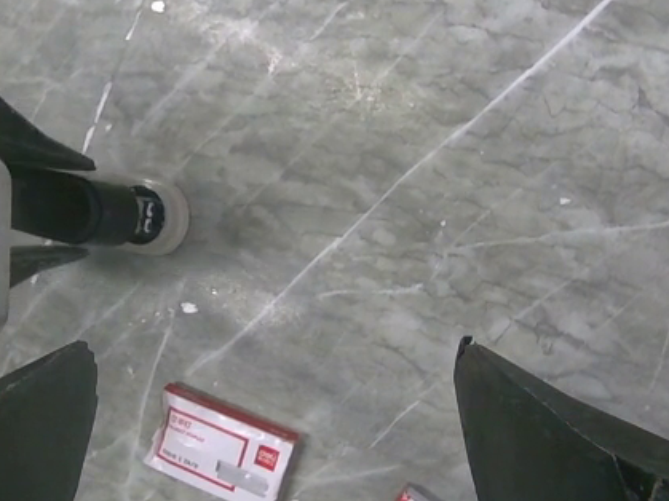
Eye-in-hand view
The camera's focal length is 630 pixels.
<question>what length is the small red-and-white box near (213, 444)
Measure in inches. Number only.</question>
<answer>2.4</answer>
<question>Can you estimate how wide the small red-and-white box near (213, 444) actually is? Measure in inches. Number only.</question>
<answer>1.6</answer>
<question>please estimate depth for the small red-and-white box near (213, 444)
Measure in inches. Number only.</question>
<answer>11.4</answer>
